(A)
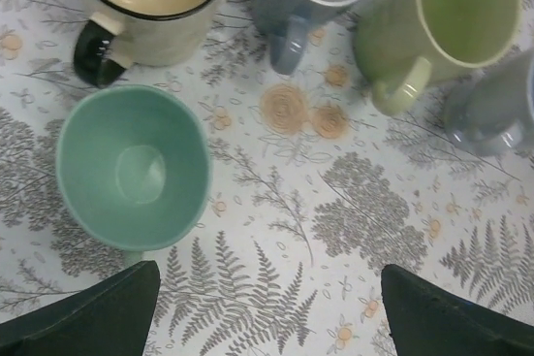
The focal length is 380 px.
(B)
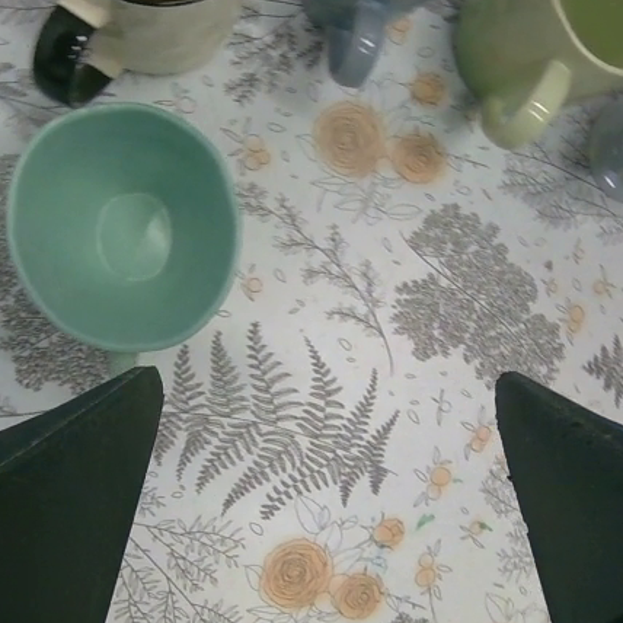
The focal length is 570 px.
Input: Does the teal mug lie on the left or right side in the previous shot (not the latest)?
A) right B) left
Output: B) left
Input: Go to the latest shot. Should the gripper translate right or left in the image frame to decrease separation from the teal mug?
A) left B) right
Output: A) left
